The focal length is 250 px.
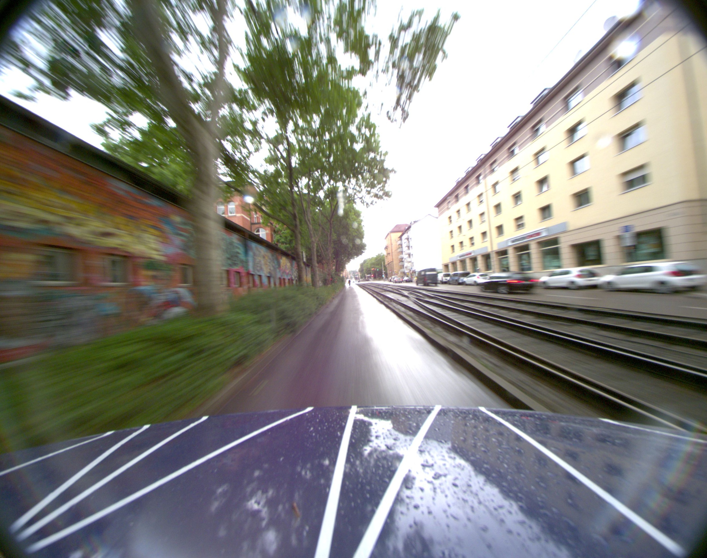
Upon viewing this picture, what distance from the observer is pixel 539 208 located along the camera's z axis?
24.9 meters

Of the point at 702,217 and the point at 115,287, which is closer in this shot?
the point at 115,287

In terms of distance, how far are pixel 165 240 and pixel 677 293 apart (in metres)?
22.7

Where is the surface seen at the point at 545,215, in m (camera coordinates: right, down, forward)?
(19.03, -6.61, 24.86)

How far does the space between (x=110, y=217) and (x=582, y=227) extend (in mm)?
28992

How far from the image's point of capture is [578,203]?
69.5 ft

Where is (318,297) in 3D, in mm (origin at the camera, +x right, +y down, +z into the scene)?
(-1857, 794, 12768)

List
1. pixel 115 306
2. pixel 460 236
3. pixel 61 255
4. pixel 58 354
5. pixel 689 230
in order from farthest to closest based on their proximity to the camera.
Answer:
pixel 460 236
pixel 689 230
pixel 115 306
pixel 61 255
pixel 58 354

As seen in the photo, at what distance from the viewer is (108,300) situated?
6705 millimetres

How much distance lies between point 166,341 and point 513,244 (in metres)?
33.8

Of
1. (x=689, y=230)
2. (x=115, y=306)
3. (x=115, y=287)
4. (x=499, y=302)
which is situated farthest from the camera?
(x=689, y=230)

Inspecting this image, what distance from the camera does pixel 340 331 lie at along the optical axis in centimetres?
817

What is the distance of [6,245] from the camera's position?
188 inches

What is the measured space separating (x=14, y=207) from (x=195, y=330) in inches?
185

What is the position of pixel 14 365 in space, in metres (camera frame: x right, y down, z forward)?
(-6.54, 1.62, 4.77)

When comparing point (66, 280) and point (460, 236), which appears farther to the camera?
point (460, 236)

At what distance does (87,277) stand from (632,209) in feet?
91.7

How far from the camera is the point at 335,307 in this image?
15570 mm

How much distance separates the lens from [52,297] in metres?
5.46

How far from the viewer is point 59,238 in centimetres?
565

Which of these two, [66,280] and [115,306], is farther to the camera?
[115,306]

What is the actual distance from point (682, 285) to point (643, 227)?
7.10 meters

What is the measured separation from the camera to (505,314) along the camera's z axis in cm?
933
